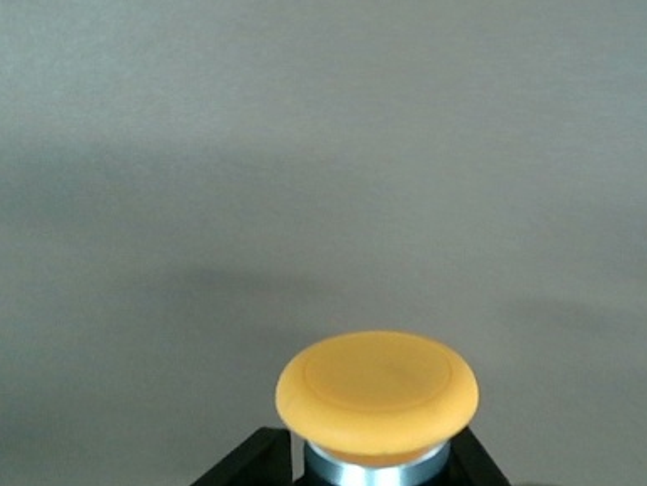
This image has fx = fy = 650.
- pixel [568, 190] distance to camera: 22.6cm
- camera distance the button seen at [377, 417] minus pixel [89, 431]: -15.3cm
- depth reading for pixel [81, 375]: 27.0cm
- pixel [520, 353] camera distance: 23.9cm
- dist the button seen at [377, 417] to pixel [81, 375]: 18.3cm
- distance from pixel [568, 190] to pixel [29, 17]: 20.8cm
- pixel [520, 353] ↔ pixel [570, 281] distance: 3.3cm
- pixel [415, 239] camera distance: 23.8cm
